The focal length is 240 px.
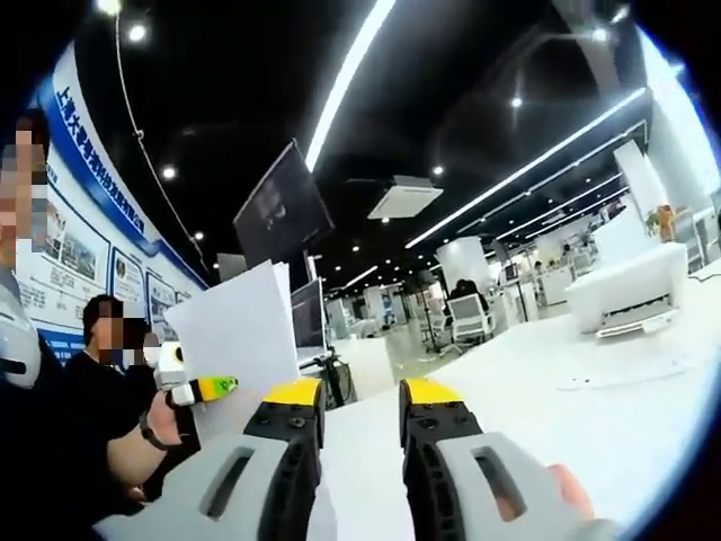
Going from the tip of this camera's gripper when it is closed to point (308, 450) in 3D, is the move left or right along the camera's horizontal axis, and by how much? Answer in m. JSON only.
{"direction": "left", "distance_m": 0.027}

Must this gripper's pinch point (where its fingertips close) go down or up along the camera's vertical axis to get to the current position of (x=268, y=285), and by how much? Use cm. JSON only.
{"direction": "up", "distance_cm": 4.4}

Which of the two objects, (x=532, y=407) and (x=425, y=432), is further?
(x=532, y=407)

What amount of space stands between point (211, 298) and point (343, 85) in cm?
175.6

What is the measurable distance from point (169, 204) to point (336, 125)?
230.2cm

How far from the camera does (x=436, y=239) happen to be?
17.498ft

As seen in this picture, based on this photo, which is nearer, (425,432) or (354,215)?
(425,432)

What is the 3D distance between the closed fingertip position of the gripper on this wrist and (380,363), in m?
2.018

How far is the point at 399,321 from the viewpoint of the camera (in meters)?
4.776

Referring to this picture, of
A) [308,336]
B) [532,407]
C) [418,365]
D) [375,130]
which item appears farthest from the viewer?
[418,365]

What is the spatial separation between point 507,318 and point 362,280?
2.952 metres

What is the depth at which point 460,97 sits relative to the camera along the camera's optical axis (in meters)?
1.893

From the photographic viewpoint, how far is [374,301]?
4822 millimetres

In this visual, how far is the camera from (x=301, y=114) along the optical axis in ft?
6.066

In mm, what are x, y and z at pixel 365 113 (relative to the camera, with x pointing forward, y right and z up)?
(2020, 46, 1631)

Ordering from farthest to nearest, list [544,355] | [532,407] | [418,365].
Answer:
[418,365]
[544,355]
[532,407]

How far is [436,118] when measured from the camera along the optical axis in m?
2.209

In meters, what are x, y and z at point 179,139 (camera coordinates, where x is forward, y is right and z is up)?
(1.521, -1.768, 1.311)

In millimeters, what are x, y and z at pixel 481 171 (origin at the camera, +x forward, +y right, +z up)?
(3335, 2009, 1695)

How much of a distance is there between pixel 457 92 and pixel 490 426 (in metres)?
2.795

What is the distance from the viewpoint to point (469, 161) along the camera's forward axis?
305.8cm

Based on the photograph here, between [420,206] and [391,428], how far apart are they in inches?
140.71

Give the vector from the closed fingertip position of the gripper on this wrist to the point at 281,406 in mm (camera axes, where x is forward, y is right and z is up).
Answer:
(-47, -43, 2)

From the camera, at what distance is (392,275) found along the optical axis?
498.2 centimetres

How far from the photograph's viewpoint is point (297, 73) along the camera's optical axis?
140.3 centimetres

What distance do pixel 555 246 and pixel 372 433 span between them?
615.6 cm

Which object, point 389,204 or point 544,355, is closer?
point 544,355
